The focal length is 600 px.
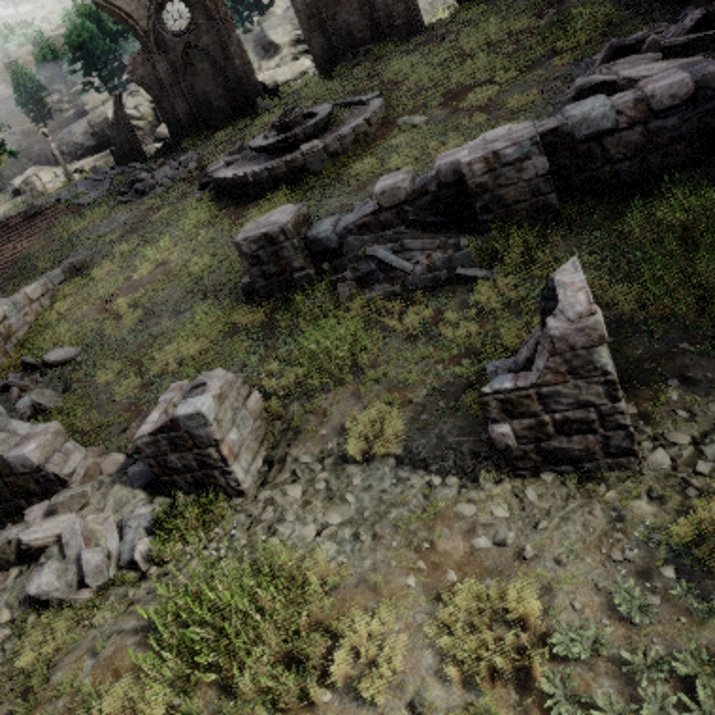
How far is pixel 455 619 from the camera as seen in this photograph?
613 centimetres

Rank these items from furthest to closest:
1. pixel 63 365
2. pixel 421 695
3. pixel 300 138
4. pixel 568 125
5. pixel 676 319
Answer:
pixel 300 138 → pixel 63 365 → pixel 568 125 → pixel 676 319 → pixel 421 695

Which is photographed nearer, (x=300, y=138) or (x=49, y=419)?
(x=49, y=419)

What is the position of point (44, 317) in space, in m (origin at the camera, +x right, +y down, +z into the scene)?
(-9.48, -1.20, 17.09)

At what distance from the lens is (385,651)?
5.87 metres

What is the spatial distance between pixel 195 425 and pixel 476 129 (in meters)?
11.1

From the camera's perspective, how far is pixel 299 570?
254 inches

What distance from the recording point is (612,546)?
643 cm

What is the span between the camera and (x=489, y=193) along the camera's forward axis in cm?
1051

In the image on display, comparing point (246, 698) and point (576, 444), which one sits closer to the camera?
point (246, 698)

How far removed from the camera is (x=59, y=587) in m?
7.66

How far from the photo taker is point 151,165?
26.0 metres

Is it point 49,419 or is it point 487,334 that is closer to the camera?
point 487,334

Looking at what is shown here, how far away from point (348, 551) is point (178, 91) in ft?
94.9

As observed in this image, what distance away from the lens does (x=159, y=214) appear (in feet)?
67.8

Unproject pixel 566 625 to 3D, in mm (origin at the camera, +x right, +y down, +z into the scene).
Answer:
(1787, 2308, 6069)

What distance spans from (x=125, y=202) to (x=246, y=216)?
9.84m

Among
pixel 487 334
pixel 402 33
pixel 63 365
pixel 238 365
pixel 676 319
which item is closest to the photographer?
pixel 676 319

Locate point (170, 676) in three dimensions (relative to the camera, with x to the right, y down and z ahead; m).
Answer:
(-1.73, 2.83, 5.70)

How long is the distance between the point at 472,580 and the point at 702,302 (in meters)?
4.68

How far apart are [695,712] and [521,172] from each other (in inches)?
297

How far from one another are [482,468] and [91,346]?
35.7 feet

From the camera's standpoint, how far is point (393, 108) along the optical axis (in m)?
19.3
